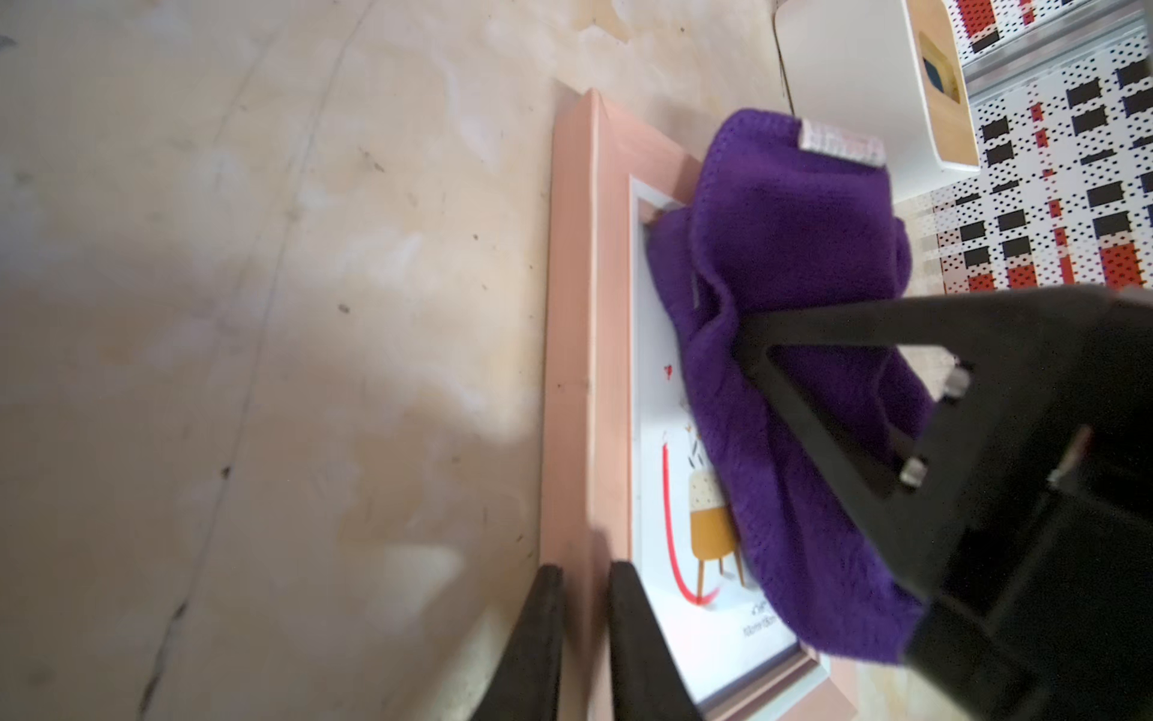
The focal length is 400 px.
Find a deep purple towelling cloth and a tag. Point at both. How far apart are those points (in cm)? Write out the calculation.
Deep purple towelling cloth: pixel (786, 234), depth ≈ 12.5 cm
Tag: pixel (830, 141), depth ≈ 12.1 cm
Offset across the image ≈ 2.7 cm
Depth offset = 12.5 - 12.1 = 0.4 cm
Total distance = sqrt(offset across the image^2 + depth offset^2) = sqrt(2.7^2 + 0.4^2) = 2.7 cm
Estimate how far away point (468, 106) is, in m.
0.11
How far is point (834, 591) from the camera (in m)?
0.13
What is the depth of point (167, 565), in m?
0.06
